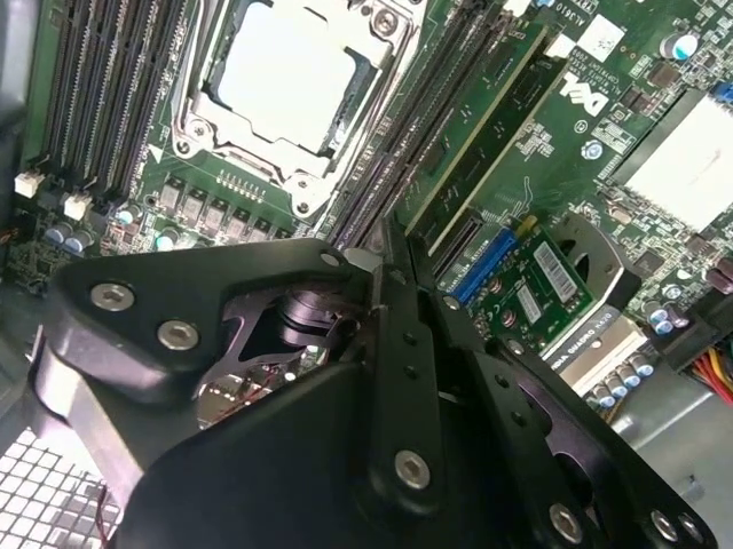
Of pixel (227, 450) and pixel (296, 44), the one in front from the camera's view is pixel (227, 450).
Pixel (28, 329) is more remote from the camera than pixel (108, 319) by 150 millimetres.
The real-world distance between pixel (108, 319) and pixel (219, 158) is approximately 137 millimetres.
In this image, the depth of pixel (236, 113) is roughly 178 millimetres.
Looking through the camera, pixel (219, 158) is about 193 millimetres away.
